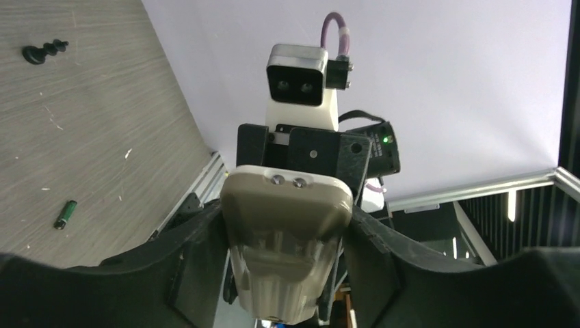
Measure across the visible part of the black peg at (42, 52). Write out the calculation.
Real span ≈ 5.8 cm
Edge pixels: (24, 57), (66, 47)
Span in the image = √((66 - 24)² + (57 - 47)²) = 43 px
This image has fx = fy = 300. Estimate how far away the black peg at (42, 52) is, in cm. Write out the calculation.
Depth = focal length × real span / span in the image = 300 × 5.8 / 43 = 40.5 cm
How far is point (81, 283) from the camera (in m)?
0.04
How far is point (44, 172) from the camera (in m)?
0.40
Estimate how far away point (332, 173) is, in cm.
22.0
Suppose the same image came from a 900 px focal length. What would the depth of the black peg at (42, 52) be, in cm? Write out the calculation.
Depth = focal length × real span / span in the image = 900 × 5.8 / 43 = 121.4 cm
